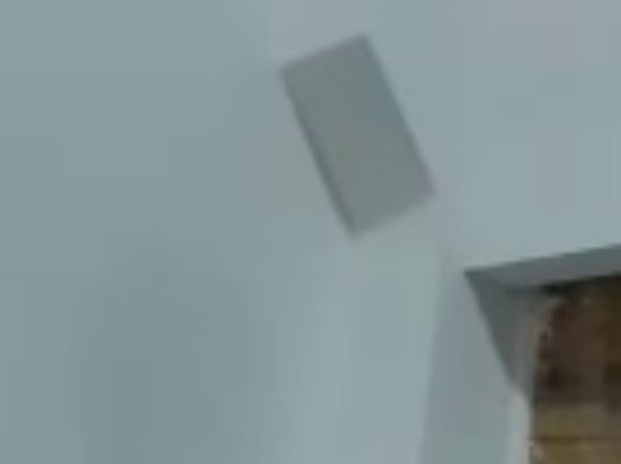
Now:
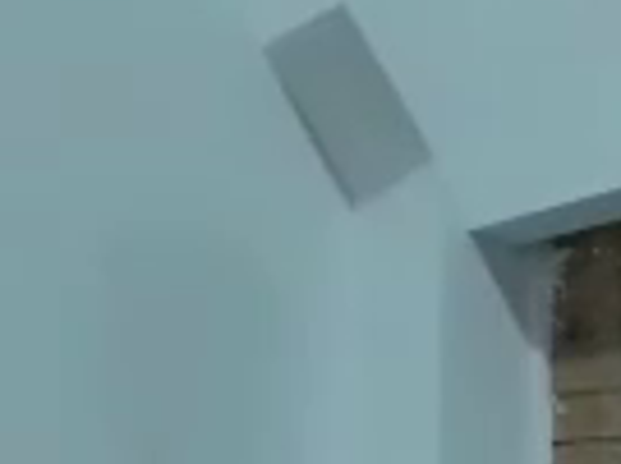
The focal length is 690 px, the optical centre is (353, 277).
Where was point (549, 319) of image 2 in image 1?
[534, 364]
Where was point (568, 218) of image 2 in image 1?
[565, 267]
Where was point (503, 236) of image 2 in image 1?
[499, 279]
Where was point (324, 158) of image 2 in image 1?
[327, 185]
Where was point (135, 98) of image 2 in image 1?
[150, 108]
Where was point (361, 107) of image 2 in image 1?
[370, 139]
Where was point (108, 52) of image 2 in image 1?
[128, 59]
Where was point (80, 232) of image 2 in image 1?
[84, 237]
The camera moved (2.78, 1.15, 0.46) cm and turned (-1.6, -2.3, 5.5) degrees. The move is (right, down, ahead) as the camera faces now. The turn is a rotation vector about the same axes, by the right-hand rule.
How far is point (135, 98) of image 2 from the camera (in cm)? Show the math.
Match in image 1: (150, 108)
Lens distortion: too large to triangulate
Depth by eye ≈ 70.4 cm
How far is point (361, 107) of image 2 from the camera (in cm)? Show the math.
Match in image 1: (370, 139)
Lens distortion: small
Without the rotation = (370, 139) rotated by (1.6, 2.3, -5.5) degrees = (384, 116)
Disparity in x = 384 - 361 = 23 px
Pixels from centre = 384 - 353 = 31 px
Depth = (focal length * move right - pixels from centre * move ahead) / disparity = (690 * 2.78 - 31 * 0.46) / 23 = (1918.2 - 14.26) / 23 = 1903.94 / 23 = 82.8 cm
